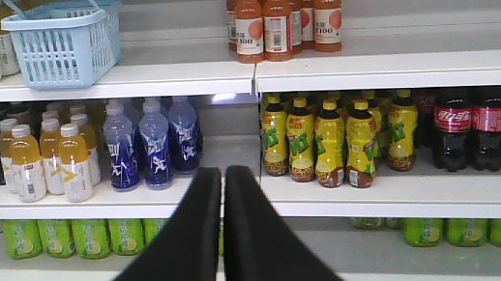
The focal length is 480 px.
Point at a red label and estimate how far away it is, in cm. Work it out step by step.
Pixel: (455, 121)
Edges: (451, 132), (453, 108)
Size in pixels = sqrt((453 - 451)**2 + (132 - 108)**2) = 24 px
Actual size ~ 5.5 cm
Distance = focal length * actual size / size in pixels = 480 * 5.5 / 24 = 110.0 cm
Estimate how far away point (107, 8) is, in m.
1.06
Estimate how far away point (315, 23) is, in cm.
114.3
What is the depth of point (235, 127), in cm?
120.8
